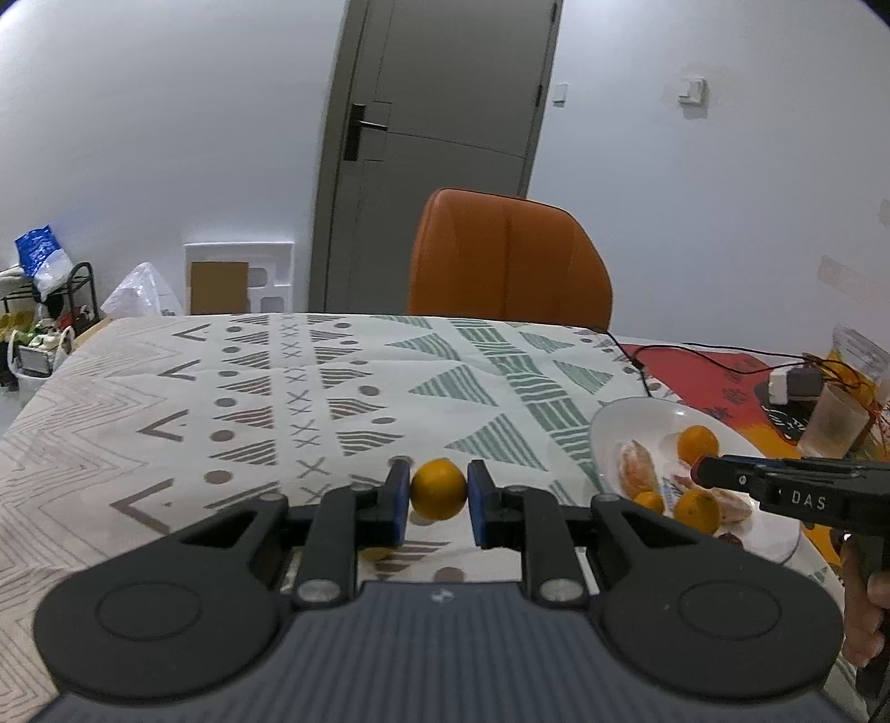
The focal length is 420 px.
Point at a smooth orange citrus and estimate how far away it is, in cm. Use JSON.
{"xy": [437, 485], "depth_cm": 13.0}
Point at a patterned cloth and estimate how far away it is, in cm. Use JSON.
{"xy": [165, 422], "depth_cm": 26.7}
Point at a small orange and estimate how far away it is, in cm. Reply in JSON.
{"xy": [696, 442], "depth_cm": 31.3}
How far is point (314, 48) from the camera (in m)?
1.15
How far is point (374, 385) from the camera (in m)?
0.37
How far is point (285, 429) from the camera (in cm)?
29.3
